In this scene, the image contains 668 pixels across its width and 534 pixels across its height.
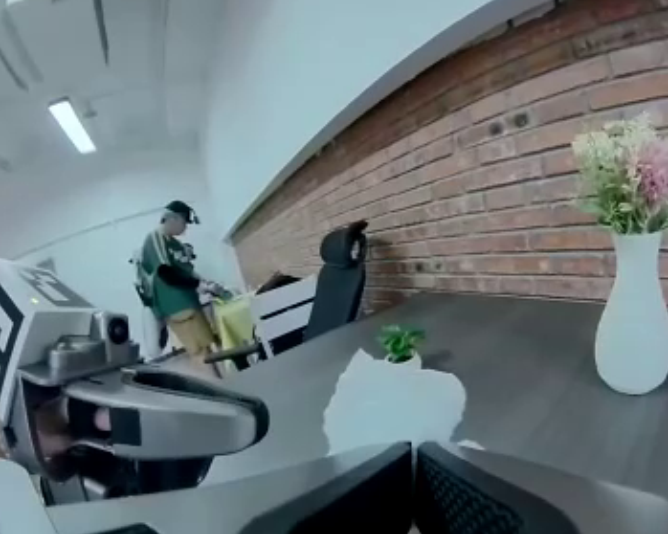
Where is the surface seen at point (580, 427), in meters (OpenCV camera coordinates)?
(0.262, 0.178, 0.210)

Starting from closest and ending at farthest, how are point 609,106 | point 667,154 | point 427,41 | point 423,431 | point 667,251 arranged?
point 423,431 → point 667,154 → point 667,251 → point 609,106 → point 427,41

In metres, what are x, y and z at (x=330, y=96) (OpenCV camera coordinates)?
(-0.039, -0.608, 0.997)

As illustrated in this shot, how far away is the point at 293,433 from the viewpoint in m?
0.42

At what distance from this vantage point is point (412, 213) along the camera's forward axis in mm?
958

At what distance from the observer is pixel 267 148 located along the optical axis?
169.1 centimetres

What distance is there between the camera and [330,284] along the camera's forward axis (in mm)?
1196

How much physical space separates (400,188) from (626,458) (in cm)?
95.5

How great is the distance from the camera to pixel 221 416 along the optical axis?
5.31 inches

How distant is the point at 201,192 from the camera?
4.31 meters

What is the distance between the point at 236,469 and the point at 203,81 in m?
3.80

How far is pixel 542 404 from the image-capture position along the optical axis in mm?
272

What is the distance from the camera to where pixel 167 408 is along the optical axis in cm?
13.5

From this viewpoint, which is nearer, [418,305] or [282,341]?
[418,305]

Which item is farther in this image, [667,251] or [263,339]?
[263,339]

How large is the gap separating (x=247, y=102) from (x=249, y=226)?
1.56m

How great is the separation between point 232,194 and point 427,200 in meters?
2.36

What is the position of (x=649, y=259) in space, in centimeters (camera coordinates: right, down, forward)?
(32.9, -1.9, 19.0)

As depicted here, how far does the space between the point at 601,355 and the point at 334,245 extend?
0.94 m

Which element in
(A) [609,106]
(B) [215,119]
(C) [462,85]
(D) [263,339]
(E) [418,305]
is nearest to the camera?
(A) [609,106]

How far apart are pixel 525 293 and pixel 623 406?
472mm

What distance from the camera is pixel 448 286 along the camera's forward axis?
88.2 cm

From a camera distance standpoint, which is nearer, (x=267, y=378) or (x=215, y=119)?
(x=267, y=378)
